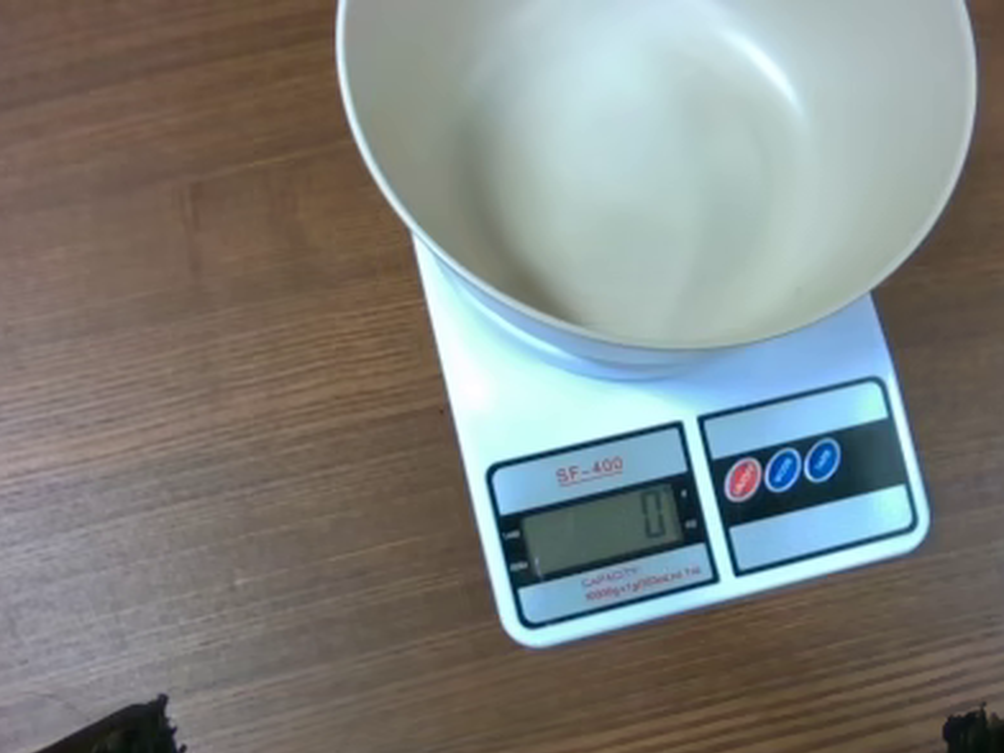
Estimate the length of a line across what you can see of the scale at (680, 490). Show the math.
Real size ≈ 15.1 cm
Opposite edges: (462, 450), (887, 348)
Size in pixels = sqrt((887 - 462)^2 + (450 - 348)^2) = 437 px
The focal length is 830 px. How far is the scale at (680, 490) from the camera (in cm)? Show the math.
Depth = focal length * real size / size in pixels = 830 * 15.1 / 437 = 28.7 cm
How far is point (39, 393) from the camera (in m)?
0.288
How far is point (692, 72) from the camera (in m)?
0.284
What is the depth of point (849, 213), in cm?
25.2
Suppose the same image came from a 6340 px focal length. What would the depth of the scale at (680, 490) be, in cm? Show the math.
Depth = focal length * real size / size in pixels = 6340 * 15.1 / 437 = 219.1 cm
